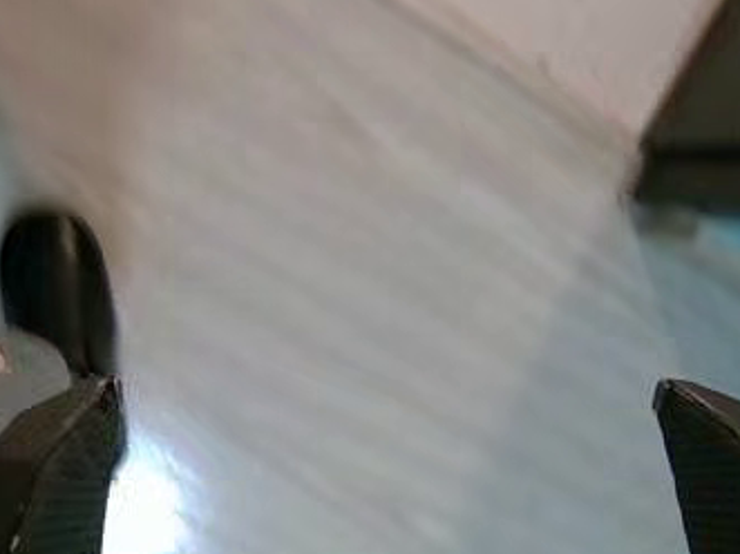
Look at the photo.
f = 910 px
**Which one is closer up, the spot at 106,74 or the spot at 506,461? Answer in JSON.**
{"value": "spot at 106,74"}

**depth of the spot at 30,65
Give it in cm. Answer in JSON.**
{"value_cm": 56.7}

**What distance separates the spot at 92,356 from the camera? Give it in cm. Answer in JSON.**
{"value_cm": 59.2}

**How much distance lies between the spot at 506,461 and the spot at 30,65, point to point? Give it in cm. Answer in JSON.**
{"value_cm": 44.2}

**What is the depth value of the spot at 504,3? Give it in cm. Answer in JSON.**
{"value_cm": 62.2}

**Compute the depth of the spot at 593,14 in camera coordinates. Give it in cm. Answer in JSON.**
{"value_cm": 64.8}

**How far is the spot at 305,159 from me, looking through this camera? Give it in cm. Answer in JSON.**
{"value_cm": 61.9}

